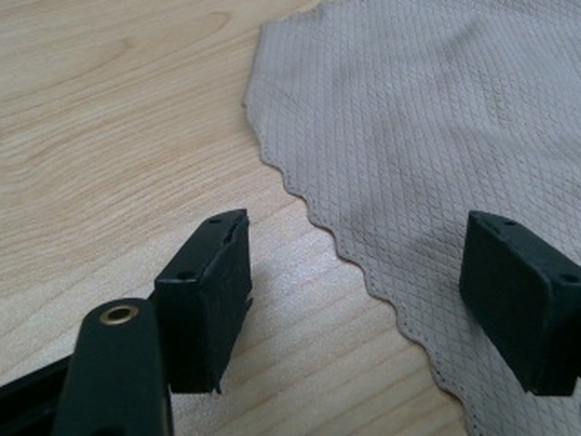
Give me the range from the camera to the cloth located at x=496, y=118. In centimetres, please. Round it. 13 cm.
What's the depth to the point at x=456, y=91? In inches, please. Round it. 6 in.
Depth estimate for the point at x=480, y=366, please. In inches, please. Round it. 4 in.
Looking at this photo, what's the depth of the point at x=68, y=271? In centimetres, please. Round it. 11 cm.
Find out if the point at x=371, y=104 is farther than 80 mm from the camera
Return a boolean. True
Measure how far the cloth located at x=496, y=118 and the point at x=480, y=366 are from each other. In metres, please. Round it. 0.09 m.
